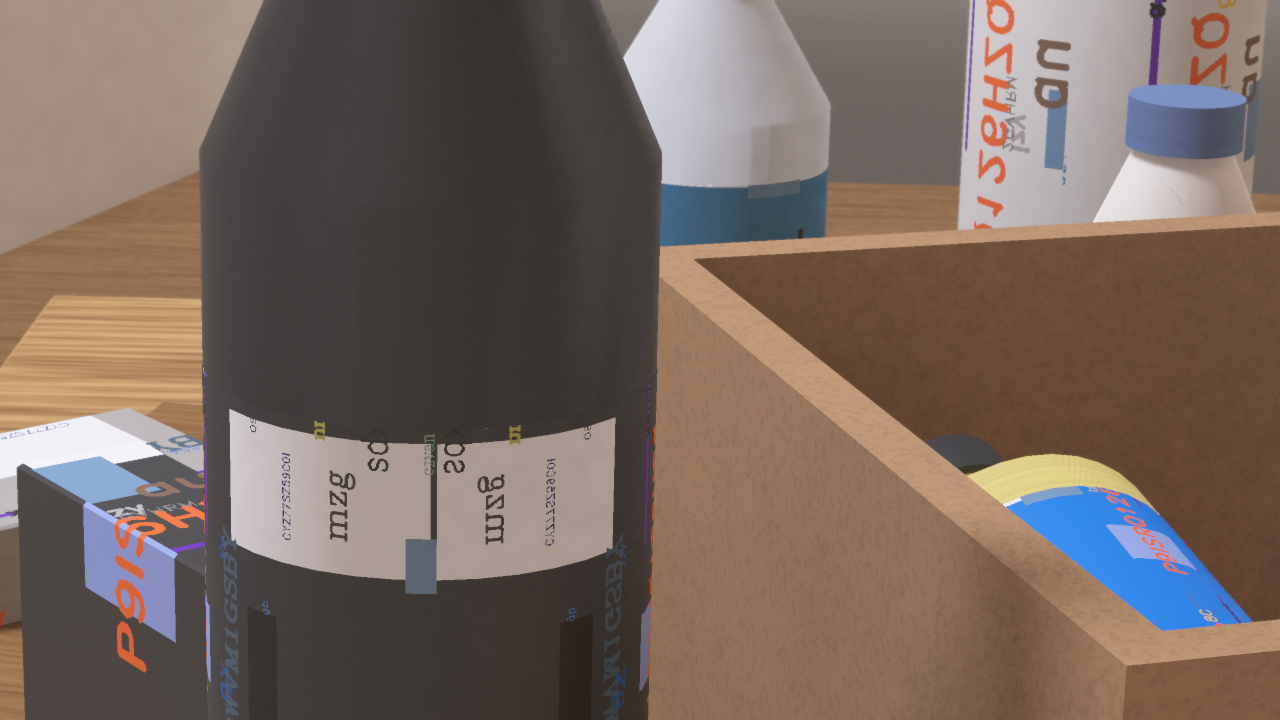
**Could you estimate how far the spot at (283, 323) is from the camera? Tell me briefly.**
Relative to the camera, the spot at (283, 323) sits at a depth of 501 millimeters.

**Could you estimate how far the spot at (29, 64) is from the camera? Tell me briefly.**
Relative to the camera, the spot at (29, 64) sits at a depth of 4763 millimeters.

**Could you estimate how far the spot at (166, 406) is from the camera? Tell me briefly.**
Relative to the camera, the spot at (166, 406) sits at a depth of 1003 millimeters.

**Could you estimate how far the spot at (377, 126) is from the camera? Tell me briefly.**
Relative to the camera, the spot at (377, 126) sits at a depth of 491 millimeters.

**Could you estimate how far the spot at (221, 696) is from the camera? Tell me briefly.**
Relative to the camera, the spot at (221, 696) sits at a depth of 534 millimeters.

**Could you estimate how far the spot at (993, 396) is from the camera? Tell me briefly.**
Relative to the camera, the spot at (993, 396) sits at a depth of 754 millimeters.

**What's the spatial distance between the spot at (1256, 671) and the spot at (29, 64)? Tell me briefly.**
The distance from the spot at (1256, 671) to the spot at (29, 64) is 4409 millimeters.

